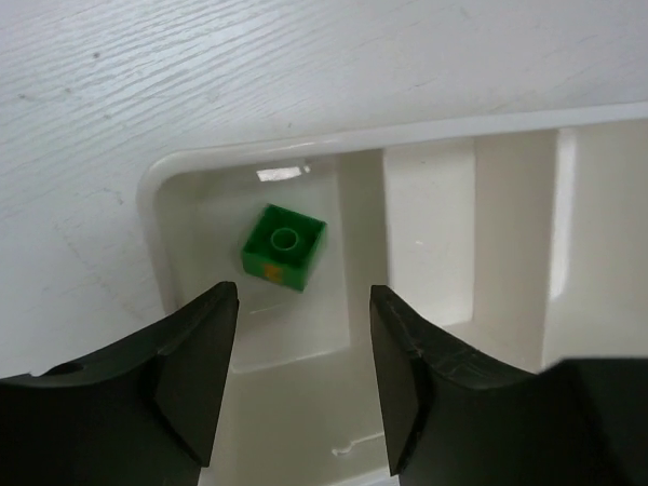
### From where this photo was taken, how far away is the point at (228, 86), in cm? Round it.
21 centimeters

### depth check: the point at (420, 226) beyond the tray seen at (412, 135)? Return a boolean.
true

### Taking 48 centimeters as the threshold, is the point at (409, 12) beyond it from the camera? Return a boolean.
false

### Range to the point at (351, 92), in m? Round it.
0.23 meters

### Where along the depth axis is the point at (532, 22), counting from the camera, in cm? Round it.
25 centimeters

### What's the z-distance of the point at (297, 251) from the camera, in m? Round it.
0.22 meters

